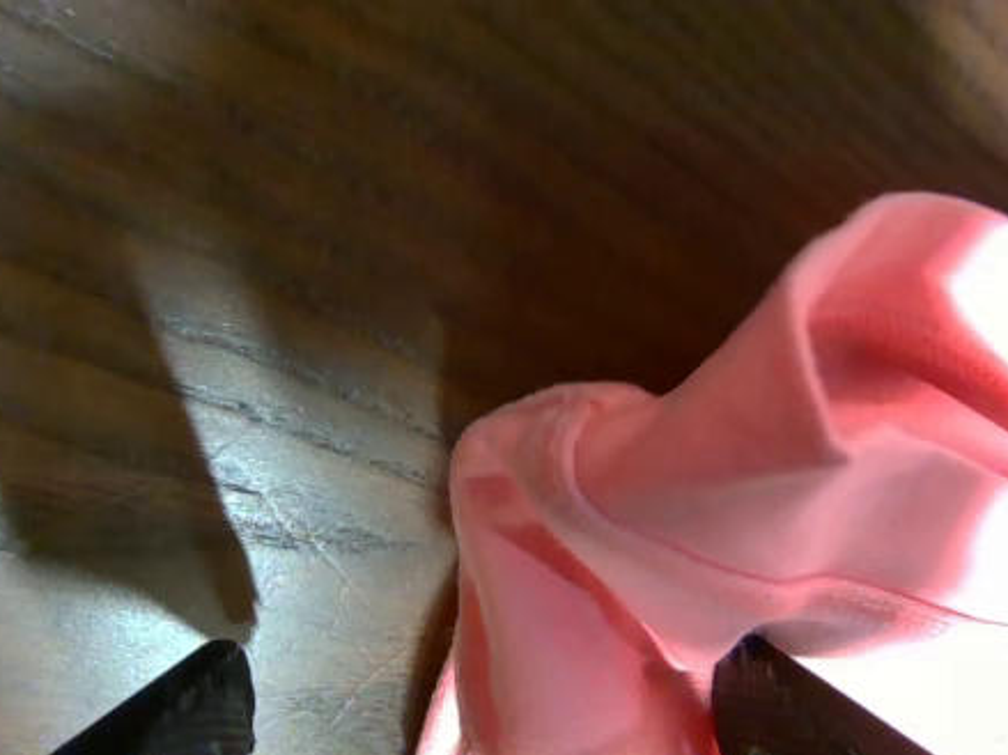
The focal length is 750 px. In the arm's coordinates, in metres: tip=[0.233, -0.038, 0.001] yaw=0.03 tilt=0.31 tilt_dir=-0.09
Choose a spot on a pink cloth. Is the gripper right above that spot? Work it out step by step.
Pink cloth: at (921, 462)
Where the gripper would land: (470, 659)
Gap right in the picture: about 0.061 m
Gap up in the picture: about 0.022 m
Picture right, in the arm's axes = (cos(yaw), sin(yaw)) = (cos(0.03), sin(0.03)) = (1.000, 0.030)
Picture up, in the arm's axes = (-sin(yaw), cos(yaw)) = (-0.030, 1.000)
Move = gap right * picture right + gap up * picture up = 0.061 * (1.000, 0.030) + 0.022 * (-0.030, 1.000) = (0.060, 0.024) m
Target = tip + move = (0.233, -0.038) + (0.060, 0.024) = (0.293, -0.014) m
Length of the move = sqrt(0.060^2 + 0.024^2) = 0.065 m
Lined up (within 0.02 m)? 0.065 >= 0.02, so no
